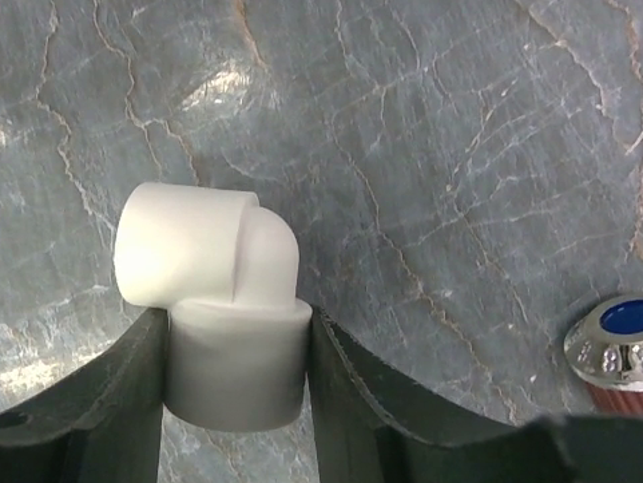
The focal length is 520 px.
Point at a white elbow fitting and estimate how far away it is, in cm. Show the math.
Position in the image: (203, 254)
Edge pixels: (198, 425), (221, 190)
Size in the image = √((221 − 198)² + (425 − 190)²) = 236 px
Physical size ≈ 6.0 cm
Distance = focal length × physical size / size in the image = 520 × 6.0 / 236 = 13.2 cm
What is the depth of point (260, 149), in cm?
16.0
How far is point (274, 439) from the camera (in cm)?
17.0
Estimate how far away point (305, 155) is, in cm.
16.0
